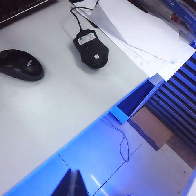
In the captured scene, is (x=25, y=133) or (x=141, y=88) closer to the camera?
(x=25, y=133)

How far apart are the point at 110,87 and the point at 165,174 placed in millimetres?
972

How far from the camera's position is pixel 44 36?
0.492 metres

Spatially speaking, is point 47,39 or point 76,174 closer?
point 47,39

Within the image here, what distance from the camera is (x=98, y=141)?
1187 mm

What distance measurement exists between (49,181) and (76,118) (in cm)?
76.0

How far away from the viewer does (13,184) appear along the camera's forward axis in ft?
0.958

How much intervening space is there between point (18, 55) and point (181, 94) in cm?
104.1

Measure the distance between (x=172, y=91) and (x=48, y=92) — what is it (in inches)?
39.25

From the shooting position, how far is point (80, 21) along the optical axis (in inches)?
22.16

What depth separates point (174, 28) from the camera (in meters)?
0.670

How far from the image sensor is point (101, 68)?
480 mm

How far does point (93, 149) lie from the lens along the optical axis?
3.780ft

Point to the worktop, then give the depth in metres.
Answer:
(39,122), 0.358 metres

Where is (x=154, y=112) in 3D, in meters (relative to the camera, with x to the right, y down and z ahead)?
(0.419, 0.108, 1.401)

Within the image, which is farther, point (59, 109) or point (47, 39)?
point (47, 39)

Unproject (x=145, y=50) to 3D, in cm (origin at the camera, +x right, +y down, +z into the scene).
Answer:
(14.3, -14.1, 56.1)

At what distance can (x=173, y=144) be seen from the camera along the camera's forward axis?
1.316 metres
